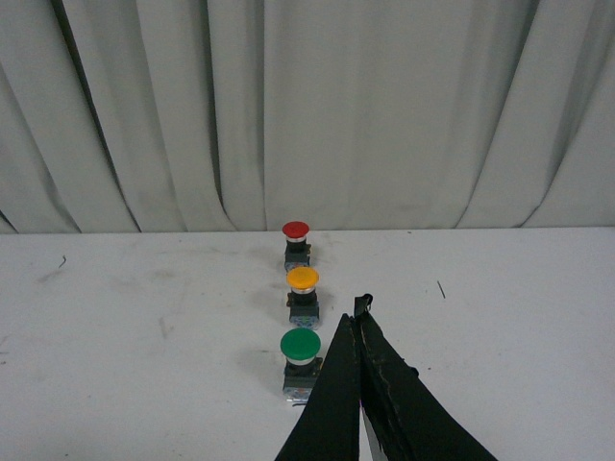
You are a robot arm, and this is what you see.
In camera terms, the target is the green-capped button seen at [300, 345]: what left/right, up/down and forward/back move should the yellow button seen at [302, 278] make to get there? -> 0 millimeters left, then 54 millimeters down, then 88 millimeters back
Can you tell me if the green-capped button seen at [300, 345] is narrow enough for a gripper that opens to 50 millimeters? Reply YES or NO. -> YES
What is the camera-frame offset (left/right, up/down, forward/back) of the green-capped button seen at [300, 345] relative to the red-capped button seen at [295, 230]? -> 11 millimeters right, then 111 millimeters down, then 186 millimeters back
